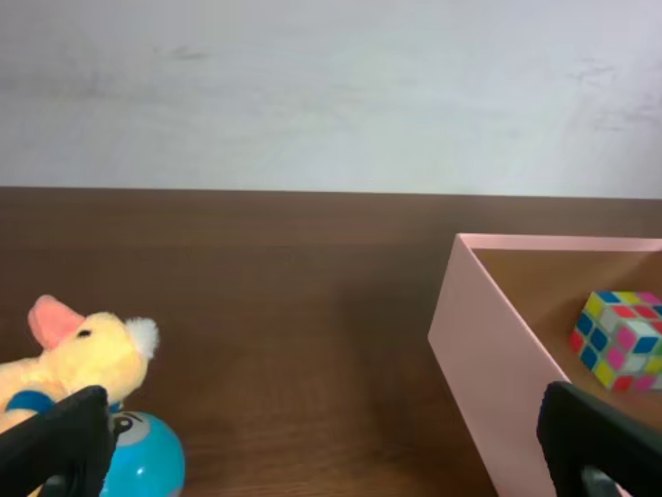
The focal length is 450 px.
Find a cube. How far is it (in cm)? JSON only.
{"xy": [635, 343], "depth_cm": 32.9}
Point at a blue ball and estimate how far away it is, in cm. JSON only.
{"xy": [146, 468], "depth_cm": 20.8}
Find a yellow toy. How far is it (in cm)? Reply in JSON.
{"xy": [98, 345], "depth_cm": 23.8}
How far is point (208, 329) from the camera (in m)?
0.37
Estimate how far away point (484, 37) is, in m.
0.58
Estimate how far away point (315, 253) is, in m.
0.49
